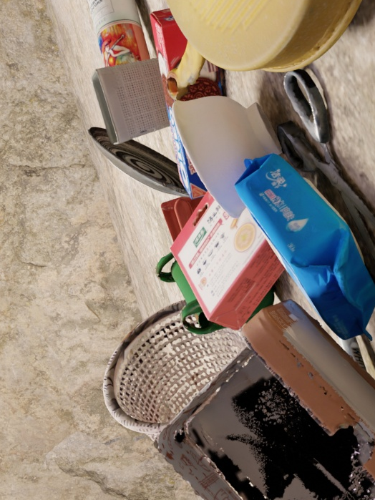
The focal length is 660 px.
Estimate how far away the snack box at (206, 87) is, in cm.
72.6
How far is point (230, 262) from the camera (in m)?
0.647
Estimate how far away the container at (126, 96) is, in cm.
81.6
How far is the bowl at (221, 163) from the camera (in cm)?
58.2
